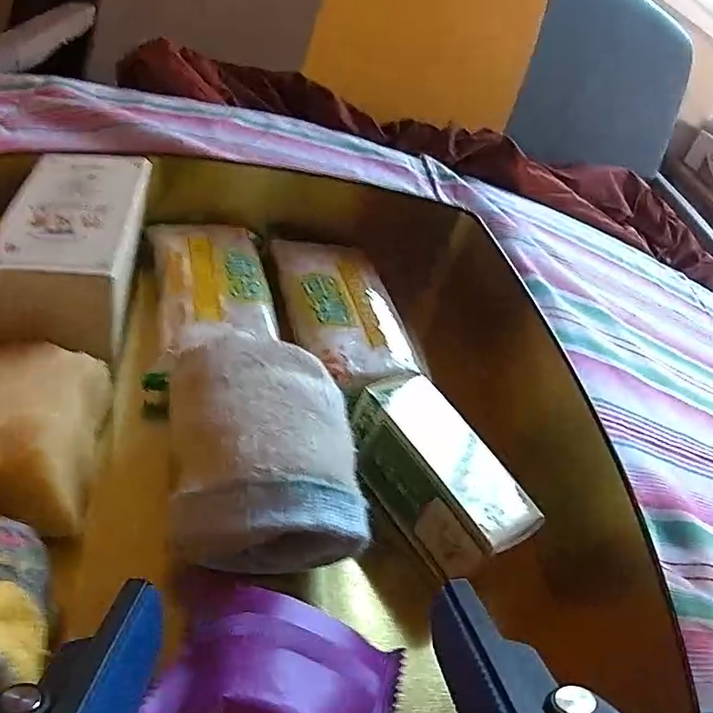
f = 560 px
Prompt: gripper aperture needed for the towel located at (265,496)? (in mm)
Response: Probably around 51 millimeters.

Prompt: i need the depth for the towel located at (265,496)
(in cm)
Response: 14.0 centimeters, roughly.

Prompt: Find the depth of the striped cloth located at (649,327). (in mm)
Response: It's about 372 millimeters away.

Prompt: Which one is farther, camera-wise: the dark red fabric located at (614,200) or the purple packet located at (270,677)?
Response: The dark red fabric, I'd say.

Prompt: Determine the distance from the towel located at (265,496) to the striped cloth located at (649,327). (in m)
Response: Roughly 0.383 meters.

